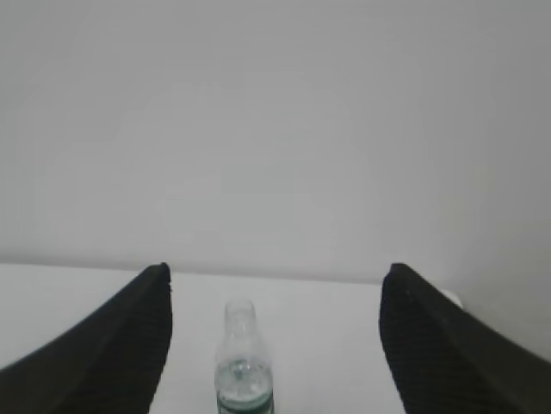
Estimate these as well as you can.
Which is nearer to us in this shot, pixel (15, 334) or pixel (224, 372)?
pixel (224, 372)
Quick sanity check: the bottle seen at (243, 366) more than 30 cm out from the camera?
Yep
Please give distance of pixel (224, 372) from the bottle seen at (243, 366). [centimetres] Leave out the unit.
2.2
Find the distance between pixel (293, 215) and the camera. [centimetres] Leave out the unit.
70.9
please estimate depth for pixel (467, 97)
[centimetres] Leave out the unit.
58.9
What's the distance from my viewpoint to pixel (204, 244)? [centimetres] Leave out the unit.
75.0
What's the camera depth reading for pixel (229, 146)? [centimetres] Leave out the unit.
65.6
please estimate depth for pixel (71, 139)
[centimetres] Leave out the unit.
67.1
